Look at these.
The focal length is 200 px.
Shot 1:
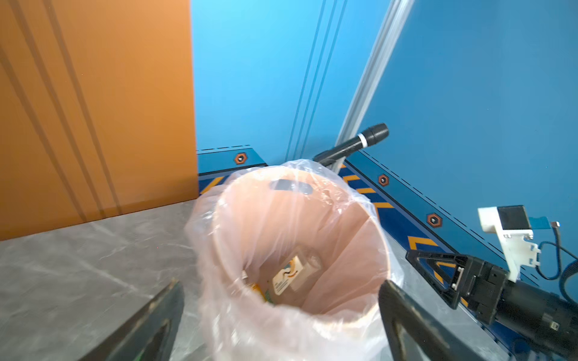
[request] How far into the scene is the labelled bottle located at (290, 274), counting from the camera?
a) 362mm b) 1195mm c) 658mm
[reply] a
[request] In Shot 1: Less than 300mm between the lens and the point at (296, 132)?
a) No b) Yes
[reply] a
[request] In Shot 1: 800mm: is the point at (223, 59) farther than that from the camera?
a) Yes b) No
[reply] b
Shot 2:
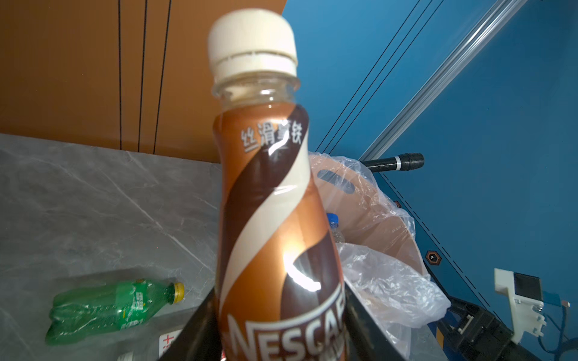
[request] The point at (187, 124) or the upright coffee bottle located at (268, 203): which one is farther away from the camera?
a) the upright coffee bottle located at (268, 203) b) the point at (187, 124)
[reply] b
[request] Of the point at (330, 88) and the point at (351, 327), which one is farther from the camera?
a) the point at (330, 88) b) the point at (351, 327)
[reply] a
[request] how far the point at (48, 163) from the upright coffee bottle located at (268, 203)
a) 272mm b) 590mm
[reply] b
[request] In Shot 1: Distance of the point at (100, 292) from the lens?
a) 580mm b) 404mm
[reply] b
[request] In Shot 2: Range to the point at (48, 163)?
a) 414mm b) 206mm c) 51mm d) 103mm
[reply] a
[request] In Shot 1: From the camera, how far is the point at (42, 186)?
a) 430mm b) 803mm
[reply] a
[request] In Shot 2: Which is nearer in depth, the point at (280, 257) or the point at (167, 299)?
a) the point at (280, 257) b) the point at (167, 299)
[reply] a
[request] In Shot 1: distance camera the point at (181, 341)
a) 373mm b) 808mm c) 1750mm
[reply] a
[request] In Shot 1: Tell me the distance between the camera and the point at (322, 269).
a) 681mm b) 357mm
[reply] b
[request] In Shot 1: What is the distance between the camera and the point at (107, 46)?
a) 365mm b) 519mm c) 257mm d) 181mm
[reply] a
